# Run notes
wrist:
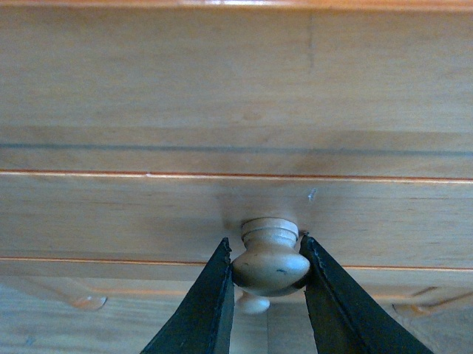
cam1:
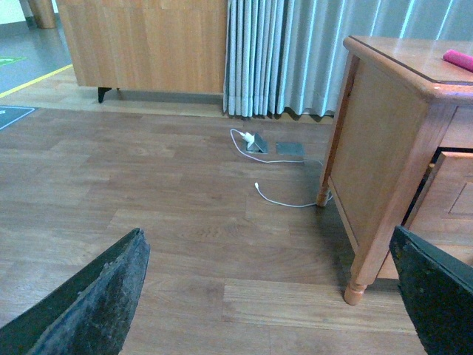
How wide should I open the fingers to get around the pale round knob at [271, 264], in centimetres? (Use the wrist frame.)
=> 1.8
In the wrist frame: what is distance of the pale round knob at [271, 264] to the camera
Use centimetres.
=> 7.9
